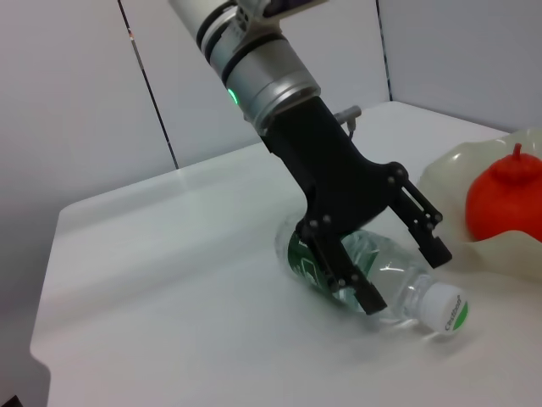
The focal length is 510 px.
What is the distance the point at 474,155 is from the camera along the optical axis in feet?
1.670

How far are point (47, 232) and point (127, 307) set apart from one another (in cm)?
42.2

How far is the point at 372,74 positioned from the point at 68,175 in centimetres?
55.2

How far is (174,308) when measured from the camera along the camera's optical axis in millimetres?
491

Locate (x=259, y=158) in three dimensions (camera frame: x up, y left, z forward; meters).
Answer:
(0.074, 0.028, 0.832)

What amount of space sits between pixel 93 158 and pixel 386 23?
0.539m

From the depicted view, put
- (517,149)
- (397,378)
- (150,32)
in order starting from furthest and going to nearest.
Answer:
(150,32)
(517,149)
(397,378)

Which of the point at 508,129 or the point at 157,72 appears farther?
the point at 157,72

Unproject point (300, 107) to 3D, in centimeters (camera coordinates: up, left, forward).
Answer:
(6.7, -1.6, 35.4)

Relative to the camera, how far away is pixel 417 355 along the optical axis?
14.04 inches

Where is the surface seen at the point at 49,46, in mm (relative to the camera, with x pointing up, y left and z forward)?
(234, 336, 767)

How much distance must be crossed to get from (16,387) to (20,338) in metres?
0.104

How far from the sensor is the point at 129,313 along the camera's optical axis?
0.502 m

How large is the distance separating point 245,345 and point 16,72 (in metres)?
0.589

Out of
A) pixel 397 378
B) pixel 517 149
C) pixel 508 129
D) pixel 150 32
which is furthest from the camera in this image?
pixel 150 32

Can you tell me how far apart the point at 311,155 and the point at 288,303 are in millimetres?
161

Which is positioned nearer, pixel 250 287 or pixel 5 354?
pixel 250 287

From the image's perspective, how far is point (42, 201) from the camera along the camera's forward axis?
2.758ft

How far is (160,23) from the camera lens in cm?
80.4

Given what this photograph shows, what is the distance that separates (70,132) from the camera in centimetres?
81.9

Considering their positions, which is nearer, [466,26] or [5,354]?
[466,26]

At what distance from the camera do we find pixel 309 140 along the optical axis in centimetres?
34.9

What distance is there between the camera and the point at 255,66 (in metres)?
0.361
